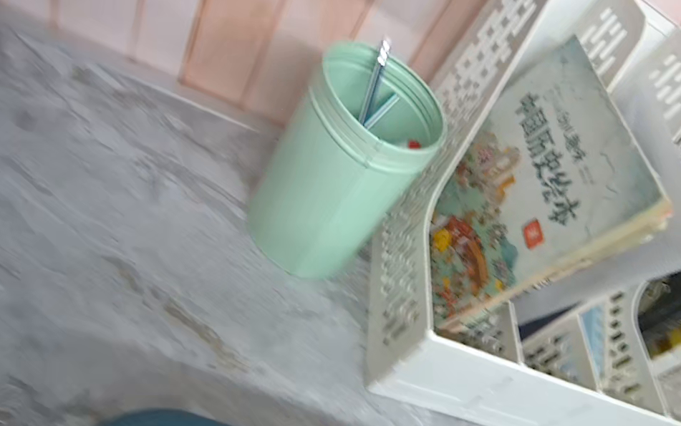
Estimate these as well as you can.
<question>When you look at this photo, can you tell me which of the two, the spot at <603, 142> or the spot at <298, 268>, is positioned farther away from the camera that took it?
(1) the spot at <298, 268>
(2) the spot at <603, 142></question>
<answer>(1) the spot at <298, 268></answer>
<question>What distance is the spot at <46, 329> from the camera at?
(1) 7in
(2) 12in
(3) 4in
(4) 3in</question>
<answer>(2) 12in</answer>
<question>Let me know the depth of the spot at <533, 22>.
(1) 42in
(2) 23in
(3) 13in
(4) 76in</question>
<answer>(3) 13in</answer>
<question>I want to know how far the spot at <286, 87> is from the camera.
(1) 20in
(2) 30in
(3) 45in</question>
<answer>(1) 20in</answer>
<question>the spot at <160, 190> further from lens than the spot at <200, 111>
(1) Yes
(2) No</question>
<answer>(2) No</answer>
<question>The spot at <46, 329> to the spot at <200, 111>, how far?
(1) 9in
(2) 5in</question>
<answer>(1) 9in</answer>
